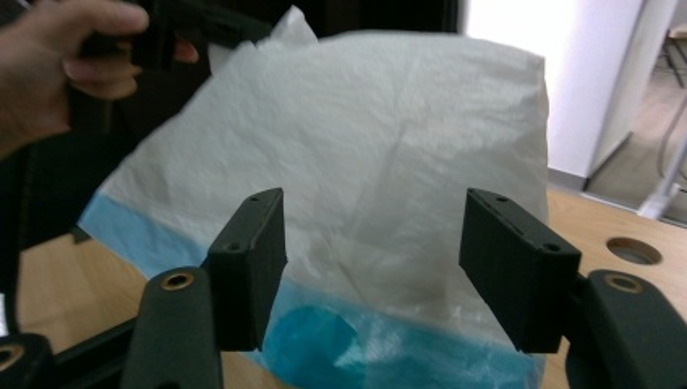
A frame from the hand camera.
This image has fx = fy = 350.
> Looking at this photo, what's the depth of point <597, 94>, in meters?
Approximately 1.468 m.
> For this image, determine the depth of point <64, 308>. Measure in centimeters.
Approximately 36.5 cm.
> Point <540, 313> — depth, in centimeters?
Approximately 7.3 cm.
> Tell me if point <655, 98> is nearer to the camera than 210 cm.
No.
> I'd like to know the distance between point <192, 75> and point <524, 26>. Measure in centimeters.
Approximately 138.3 cm.
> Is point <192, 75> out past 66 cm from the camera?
Yes.
